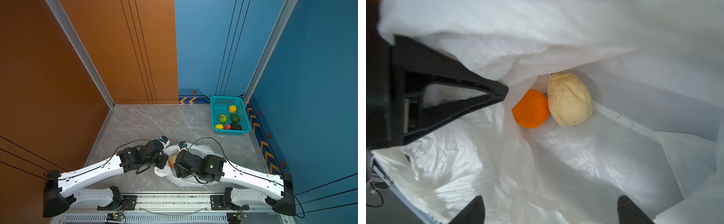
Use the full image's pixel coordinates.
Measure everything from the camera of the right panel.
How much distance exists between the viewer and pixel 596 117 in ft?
0.879

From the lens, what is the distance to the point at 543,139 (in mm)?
285

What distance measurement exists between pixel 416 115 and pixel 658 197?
0.302 meters

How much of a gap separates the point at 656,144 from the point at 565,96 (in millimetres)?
160

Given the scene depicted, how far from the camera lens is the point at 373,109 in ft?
0.218

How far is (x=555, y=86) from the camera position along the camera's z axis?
23.5cm

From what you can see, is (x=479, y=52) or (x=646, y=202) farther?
(x=646, y=202)

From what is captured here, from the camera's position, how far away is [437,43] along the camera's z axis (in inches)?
3.23

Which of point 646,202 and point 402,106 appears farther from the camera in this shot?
point 646,202

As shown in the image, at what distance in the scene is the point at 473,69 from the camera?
95 mm

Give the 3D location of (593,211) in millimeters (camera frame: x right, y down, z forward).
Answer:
(77, 147, 249)

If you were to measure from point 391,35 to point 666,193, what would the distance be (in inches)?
12.75

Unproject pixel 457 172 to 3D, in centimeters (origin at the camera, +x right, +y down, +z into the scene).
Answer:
(-7.4, 4.8, 14.0)

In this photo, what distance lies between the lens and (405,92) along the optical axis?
3.27 inches

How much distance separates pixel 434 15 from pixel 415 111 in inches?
2.47

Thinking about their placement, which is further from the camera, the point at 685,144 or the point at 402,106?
the point at 685,144

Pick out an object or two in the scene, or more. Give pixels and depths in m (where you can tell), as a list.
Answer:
- orange fruit (530,108)
- cream knobbly fruit (569,99): 0.227 m

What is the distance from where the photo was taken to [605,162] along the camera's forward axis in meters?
0.255
